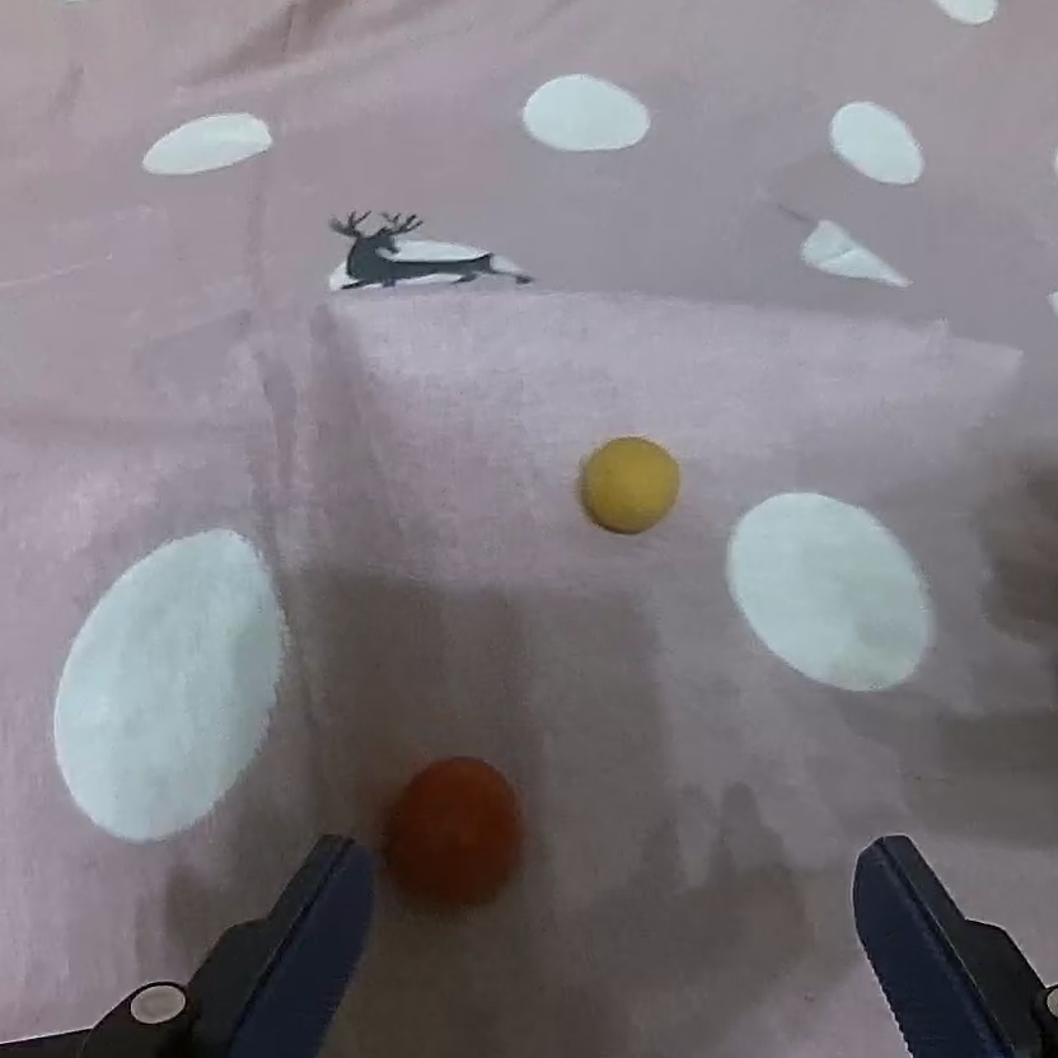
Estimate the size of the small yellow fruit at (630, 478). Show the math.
Real size ≈ 2.7 cm
Edge pixels: (630, 436), (630, 533)
Size in the image = 533 - 436 = 97 px
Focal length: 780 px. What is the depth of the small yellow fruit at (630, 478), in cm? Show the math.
Distance from the camera = focal length * real size / size in the image = 780 * 2.7 / 97 = 21.7 cm
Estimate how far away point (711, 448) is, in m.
0.245
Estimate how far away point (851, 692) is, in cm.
21.1
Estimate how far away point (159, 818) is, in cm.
13.6
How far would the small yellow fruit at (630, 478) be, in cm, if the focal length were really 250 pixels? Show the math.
Distance from the camera = focal length * real size / size in the image = 250 * 2.7 / 97 = 7.0 cm
